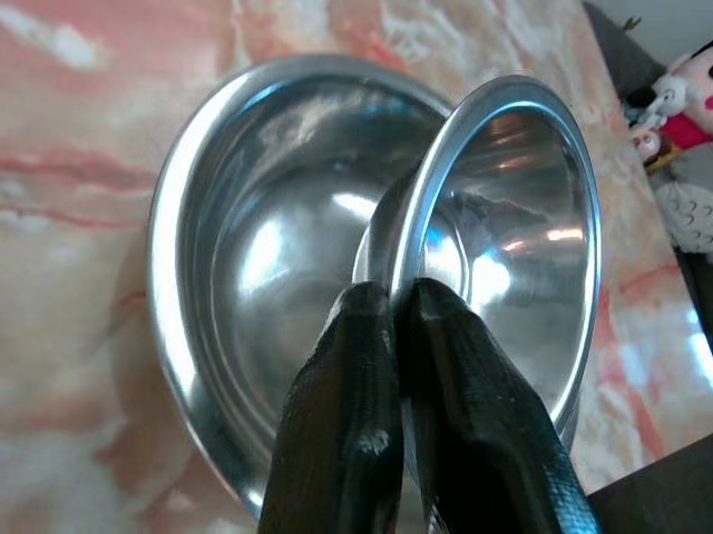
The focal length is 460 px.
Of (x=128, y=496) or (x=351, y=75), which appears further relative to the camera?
(x=351, y=75)

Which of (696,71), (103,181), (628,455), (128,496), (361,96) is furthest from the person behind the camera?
(696,71)

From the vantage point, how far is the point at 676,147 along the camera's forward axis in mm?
1152

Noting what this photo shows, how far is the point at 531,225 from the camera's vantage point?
17.5 cm

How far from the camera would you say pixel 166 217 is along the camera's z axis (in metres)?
0.101

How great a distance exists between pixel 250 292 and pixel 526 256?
107 mm

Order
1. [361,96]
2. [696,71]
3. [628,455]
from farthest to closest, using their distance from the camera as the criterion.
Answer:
[696,71], [628,455], [361,96]

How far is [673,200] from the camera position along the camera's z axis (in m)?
1.142

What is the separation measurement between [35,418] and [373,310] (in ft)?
0.313

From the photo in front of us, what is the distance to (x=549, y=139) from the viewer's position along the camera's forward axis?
5.89 inches

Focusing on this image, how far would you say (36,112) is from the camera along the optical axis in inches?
5.32

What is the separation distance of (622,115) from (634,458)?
0.343 meters

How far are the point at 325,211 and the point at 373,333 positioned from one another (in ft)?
0.356

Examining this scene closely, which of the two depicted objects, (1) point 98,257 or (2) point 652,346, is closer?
(1) point 98,257

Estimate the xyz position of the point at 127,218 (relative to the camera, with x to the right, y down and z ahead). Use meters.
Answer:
(-0.073, -0.017, 0.140)

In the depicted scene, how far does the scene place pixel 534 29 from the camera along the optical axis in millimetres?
392

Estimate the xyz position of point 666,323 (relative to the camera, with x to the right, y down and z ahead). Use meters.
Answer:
(0.244, 0.040, 0.359)

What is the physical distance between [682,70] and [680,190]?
29.2 cm

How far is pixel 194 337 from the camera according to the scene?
101 millimetres

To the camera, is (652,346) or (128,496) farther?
(652,346)

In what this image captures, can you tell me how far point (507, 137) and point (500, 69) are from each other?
21.5 centimetres

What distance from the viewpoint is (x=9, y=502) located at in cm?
10.5

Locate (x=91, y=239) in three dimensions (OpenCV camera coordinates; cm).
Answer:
(-8.0, -1.0, 13.2)
